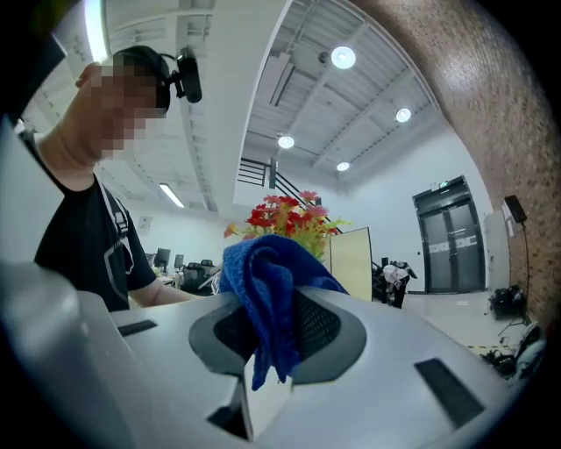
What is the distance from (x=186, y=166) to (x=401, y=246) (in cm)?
653.0

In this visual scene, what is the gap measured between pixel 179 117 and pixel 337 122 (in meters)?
5.092

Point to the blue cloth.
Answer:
(267,289)

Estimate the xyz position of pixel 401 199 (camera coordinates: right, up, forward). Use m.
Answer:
(4.374, 0.781, 3.763)

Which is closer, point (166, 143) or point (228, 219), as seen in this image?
point (166, 143)

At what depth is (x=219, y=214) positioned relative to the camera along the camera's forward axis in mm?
3774

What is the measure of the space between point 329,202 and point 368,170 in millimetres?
2354

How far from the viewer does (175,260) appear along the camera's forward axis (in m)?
2.739

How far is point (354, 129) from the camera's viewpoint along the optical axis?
4.113 m

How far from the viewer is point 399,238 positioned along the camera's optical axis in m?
3.729

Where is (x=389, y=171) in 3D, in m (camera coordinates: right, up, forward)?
(4.343, 1.984, 4.221)

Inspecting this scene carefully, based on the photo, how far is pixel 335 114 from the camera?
3.782 meters

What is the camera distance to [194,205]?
3939 millimetres

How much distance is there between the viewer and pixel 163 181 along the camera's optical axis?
2.649 m

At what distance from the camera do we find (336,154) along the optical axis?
5.572m

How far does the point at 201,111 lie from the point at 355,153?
6375 mm

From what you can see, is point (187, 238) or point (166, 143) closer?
point (166, 143)

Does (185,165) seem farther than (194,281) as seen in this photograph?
No
